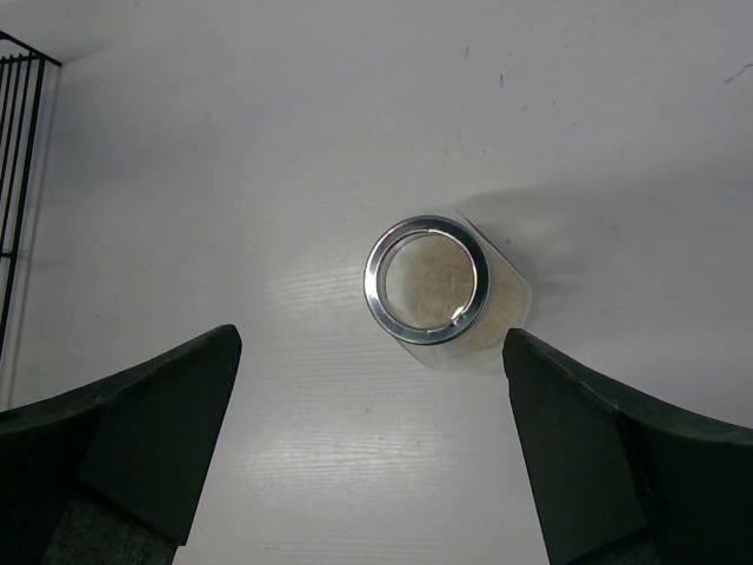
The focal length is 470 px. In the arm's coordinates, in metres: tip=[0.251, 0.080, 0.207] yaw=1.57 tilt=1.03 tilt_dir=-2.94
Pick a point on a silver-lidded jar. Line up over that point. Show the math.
Silver-lidded jar: at (442, 291)
Spot straight below the gripper: (438, 337)
Error right in the image ≈ 0.003 m
Error up in the image ≈ 0.024 m
Image right, in the arm's axes = (cos(yaw), sin(yaw)) = (cos(1.57), sin(1.57)) = (0.001, 1.000)
Image up, in the arm's axes = (-sin(yaw), cos(yaw)) = (-1.000, 0.001)
Move = error right · image right + error up · image up = 0.003 · (0.001, 1.000) + 0.024 · (-1.000, 0.001) = (-0.024, 0.003) m
New position = tip + move = (0.251, 0.080) + (-0.024, 0.003) = (0.227, 0.083) m
Distance to move = √((-0.024)² + 0.003²) = 0.024 m
Already lined up (within 0.02 m)? 0.024 ≥ 0.02, so no
